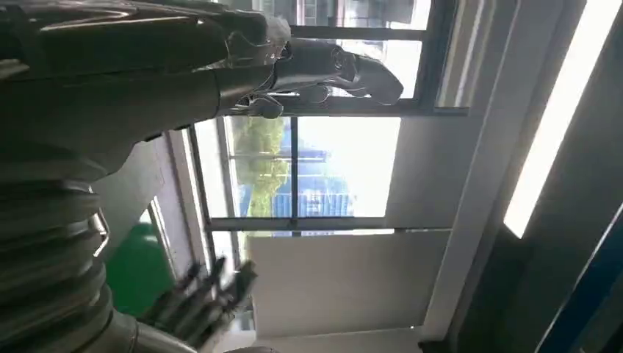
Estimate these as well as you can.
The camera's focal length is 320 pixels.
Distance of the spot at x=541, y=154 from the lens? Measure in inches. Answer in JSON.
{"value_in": 71.4}
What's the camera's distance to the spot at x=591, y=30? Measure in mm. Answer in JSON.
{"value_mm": 1440}
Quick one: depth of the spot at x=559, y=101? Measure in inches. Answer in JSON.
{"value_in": 65.6}
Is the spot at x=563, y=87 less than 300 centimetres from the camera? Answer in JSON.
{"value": true}
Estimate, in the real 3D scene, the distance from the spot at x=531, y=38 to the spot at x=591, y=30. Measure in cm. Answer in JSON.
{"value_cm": 85.0}
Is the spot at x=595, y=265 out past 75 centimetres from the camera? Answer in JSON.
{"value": true}
